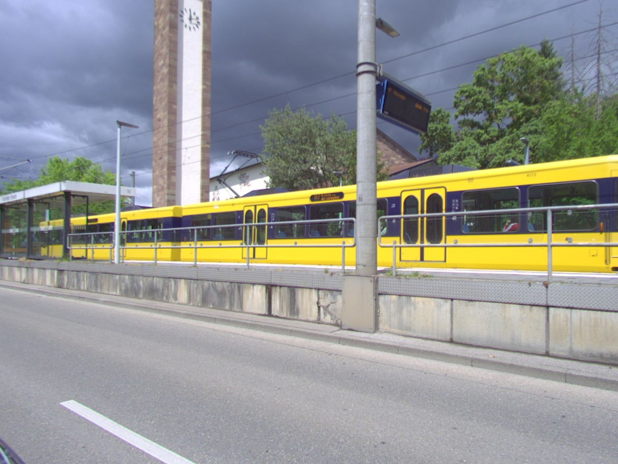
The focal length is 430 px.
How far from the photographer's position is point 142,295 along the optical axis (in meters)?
11.2

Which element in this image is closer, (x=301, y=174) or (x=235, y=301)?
(x=235, y=301)

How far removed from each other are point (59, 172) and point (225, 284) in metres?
52.1

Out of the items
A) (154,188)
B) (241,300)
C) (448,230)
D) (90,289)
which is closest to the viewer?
(241,300)

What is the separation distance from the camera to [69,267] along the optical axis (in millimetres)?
14423

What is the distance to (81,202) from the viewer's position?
1890 cm

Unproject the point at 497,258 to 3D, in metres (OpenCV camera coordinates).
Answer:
(4.77, 0.65, 10.53)

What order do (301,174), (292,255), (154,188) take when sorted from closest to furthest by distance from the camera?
(292,255), (301,174), (154,188)

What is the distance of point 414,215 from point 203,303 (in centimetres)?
531

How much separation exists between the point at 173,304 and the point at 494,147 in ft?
60.7

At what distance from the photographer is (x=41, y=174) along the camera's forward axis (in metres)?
55.5

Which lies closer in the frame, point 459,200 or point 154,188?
point 459,200

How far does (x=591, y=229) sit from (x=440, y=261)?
146 inches

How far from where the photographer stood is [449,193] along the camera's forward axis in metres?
11.6

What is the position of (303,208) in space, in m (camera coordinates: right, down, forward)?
(-0.21, -0.95, 18.18)

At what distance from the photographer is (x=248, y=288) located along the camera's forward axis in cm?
848

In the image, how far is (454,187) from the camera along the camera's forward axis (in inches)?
450

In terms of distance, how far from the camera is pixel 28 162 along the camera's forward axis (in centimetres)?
2928

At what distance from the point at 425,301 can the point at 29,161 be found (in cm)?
3114

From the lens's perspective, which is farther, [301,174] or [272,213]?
[301,174]

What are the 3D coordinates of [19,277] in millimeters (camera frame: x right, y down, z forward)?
(-11265, 1745, 17739)

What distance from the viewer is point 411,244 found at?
246 inches

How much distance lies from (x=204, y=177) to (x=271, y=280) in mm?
37621
